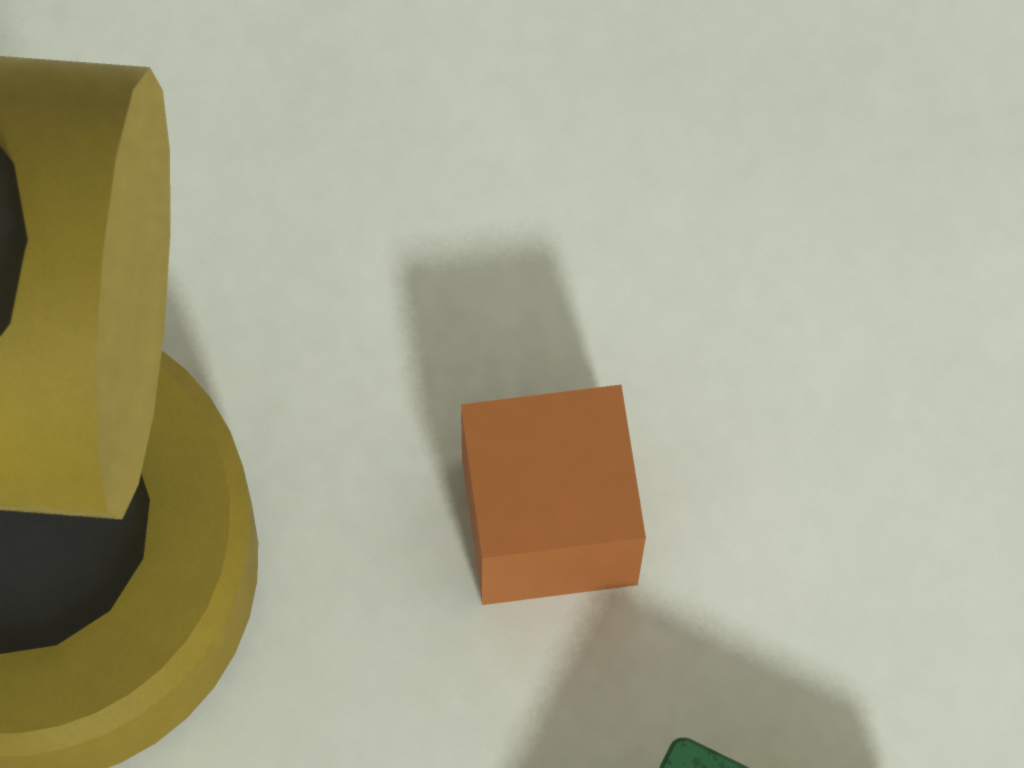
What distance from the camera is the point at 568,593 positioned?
672mm

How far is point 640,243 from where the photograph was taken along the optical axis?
703mm

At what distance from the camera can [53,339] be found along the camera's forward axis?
0.474 metres

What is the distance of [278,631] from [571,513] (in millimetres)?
77

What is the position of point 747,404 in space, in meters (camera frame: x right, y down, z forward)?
(0.055, 0.005, 0.689)

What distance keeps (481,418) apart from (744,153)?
110mm

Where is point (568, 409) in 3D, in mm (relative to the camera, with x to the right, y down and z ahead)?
(13, 6, 650)

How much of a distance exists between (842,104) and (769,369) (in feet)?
0.237

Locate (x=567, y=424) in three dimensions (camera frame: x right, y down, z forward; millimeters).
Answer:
(12, 9, 649)

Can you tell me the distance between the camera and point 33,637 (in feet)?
2.043

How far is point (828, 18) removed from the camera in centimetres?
72.5

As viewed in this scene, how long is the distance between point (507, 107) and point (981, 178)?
0.116 metres

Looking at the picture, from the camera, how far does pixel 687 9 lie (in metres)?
0.726

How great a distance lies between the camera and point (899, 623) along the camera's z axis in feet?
2.201

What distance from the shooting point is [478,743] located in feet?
2.165

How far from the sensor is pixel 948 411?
2.261 feet

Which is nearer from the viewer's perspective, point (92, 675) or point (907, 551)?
point (92, 675)

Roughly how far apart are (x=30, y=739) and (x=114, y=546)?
4.8 centimetres

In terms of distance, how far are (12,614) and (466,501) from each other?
12.0 centimetres
